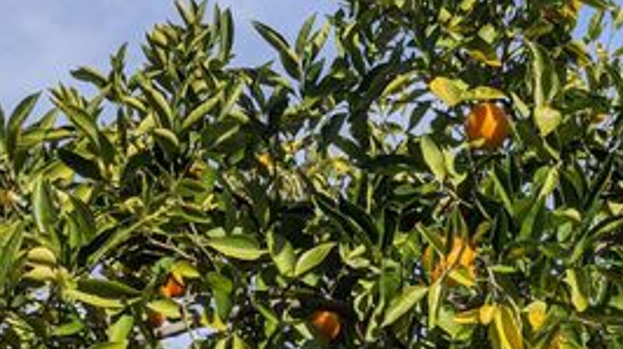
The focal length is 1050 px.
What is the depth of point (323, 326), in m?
1.99
